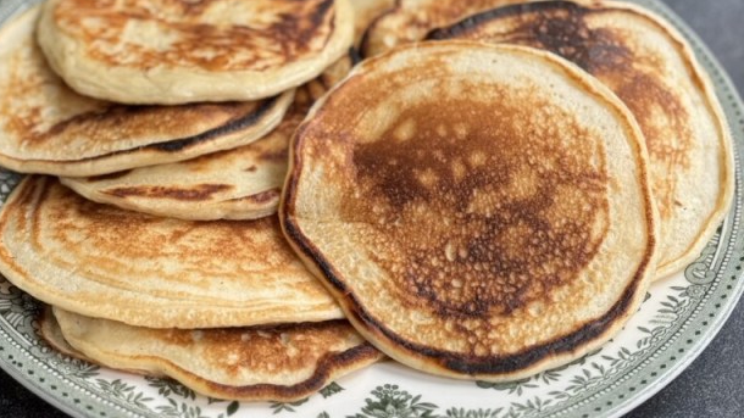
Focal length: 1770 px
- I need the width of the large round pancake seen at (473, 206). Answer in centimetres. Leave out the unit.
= 9.6
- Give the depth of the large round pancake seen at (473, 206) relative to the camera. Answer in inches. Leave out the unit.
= 17.7
